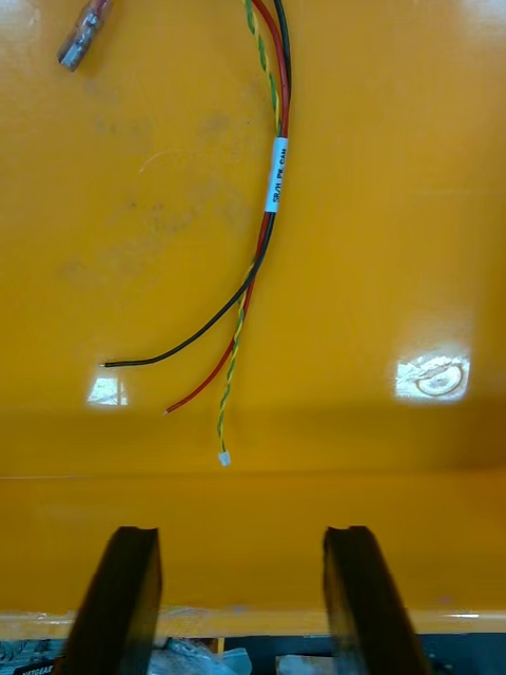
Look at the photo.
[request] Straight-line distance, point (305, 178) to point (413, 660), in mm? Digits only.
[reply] 129
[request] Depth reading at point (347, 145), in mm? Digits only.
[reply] 135
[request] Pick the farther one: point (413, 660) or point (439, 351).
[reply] point (439, 351)
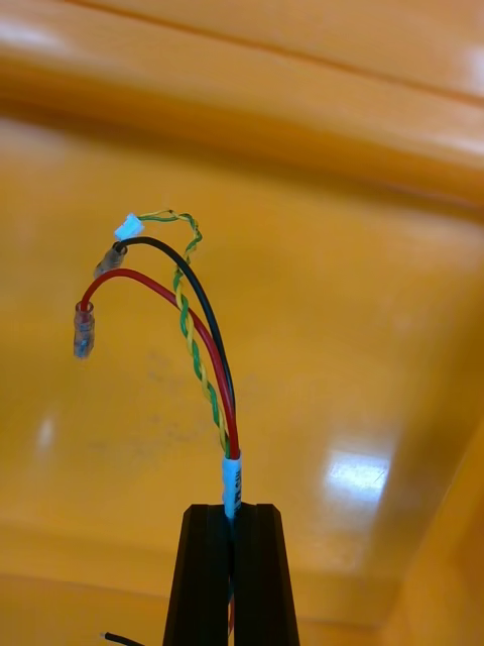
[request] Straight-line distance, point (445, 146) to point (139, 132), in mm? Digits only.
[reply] 114
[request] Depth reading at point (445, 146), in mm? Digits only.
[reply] 104
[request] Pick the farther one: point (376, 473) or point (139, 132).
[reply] point (376, 473)
